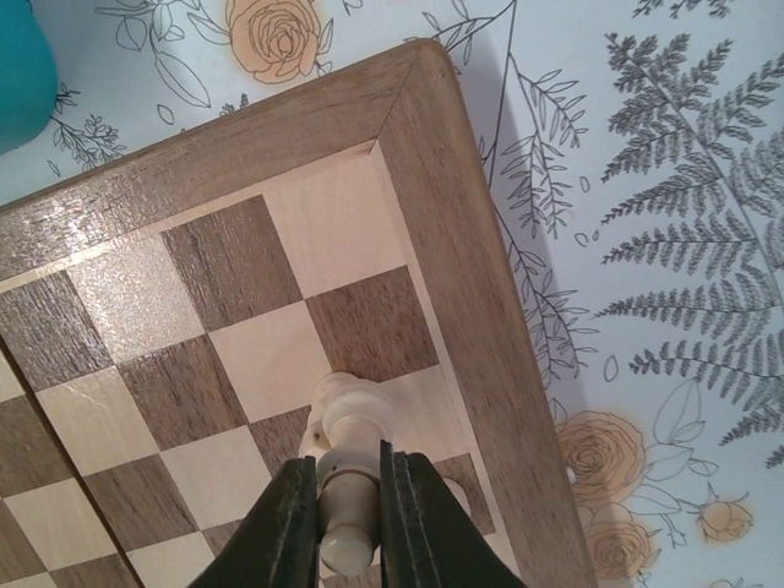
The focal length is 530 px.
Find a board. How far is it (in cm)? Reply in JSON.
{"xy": [273, 254], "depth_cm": 14.2}
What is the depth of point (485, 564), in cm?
5.7
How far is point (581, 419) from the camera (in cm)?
18.0
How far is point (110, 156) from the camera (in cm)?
16.1
